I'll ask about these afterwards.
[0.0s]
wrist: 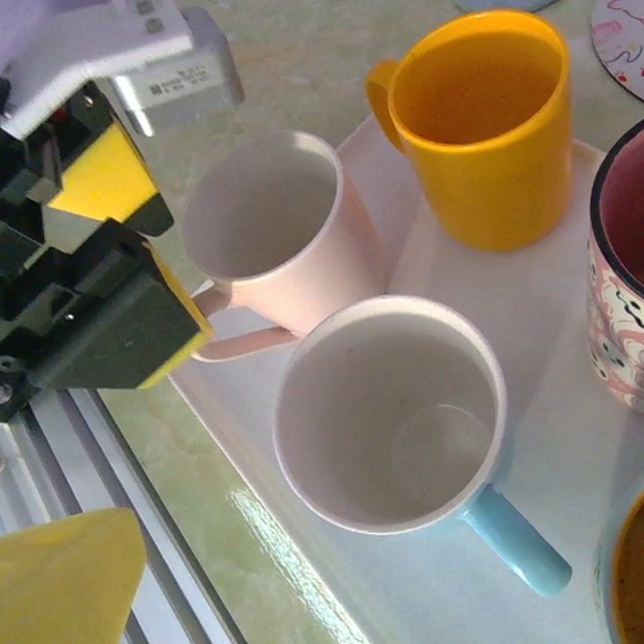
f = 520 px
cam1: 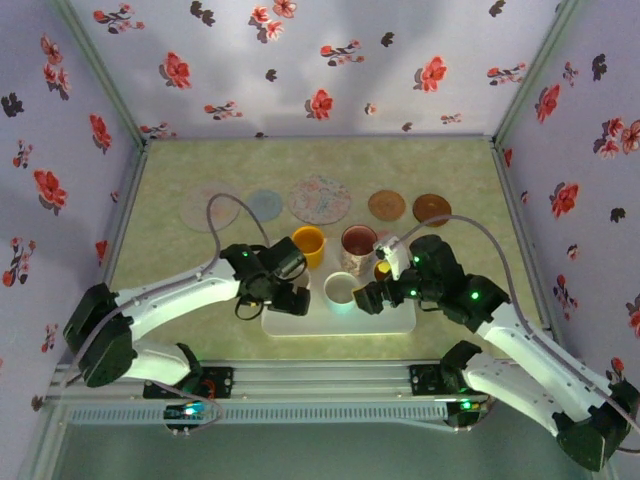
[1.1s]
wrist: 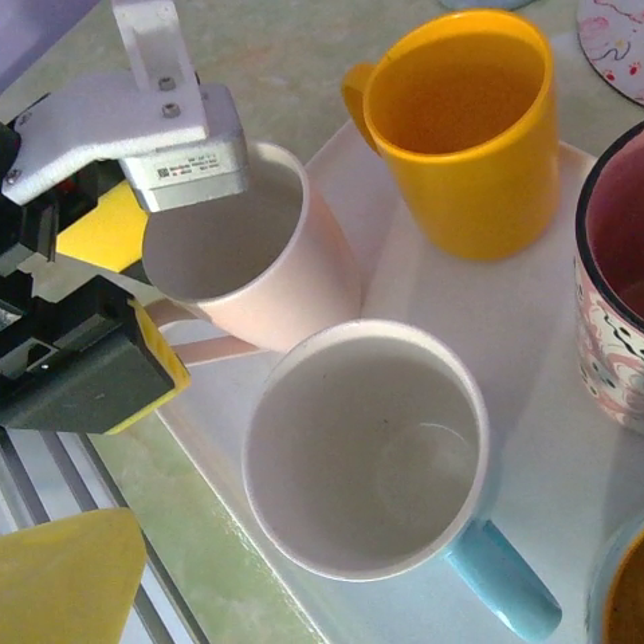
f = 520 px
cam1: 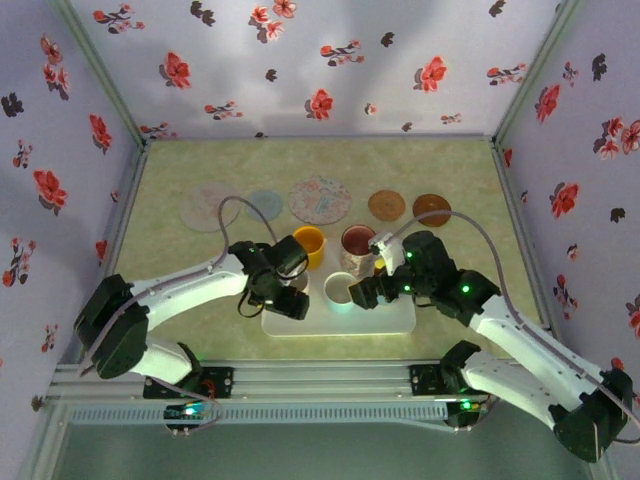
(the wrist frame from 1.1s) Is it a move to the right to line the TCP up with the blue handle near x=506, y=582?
yes
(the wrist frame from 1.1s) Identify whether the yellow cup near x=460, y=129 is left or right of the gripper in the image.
right
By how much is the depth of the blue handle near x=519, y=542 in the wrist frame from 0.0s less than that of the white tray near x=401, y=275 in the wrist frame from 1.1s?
15cm
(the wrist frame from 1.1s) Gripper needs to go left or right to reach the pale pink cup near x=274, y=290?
left
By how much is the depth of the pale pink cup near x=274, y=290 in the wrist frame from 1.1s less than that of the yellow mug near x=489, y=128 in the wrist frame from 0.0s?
10cm
